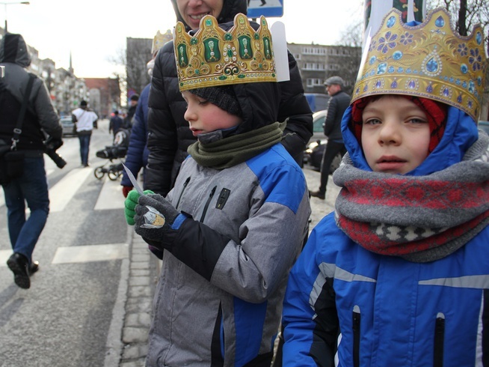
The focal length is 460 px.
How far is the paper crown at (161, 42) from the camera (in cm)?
492.6
